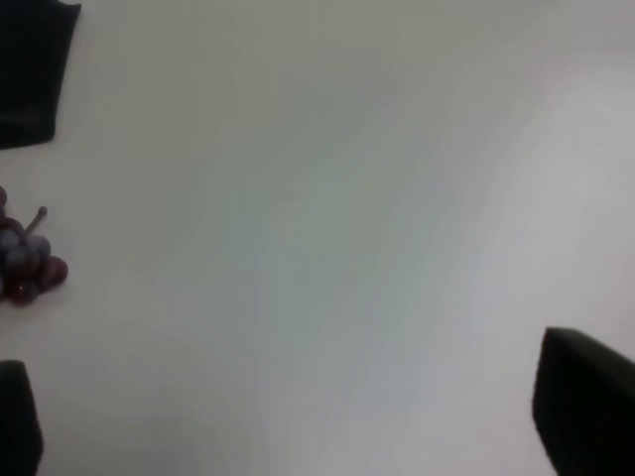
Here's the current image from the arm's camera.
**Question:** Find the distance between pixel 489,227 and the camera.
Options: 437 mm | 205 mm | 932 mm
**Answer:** 437 mm

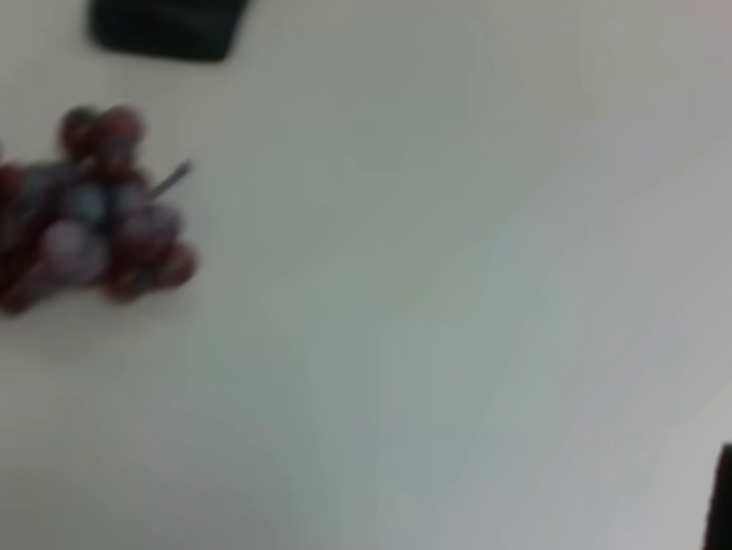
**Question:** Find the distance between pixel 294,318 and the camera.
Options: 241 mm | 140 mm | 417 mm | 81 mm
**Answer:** 417 mm

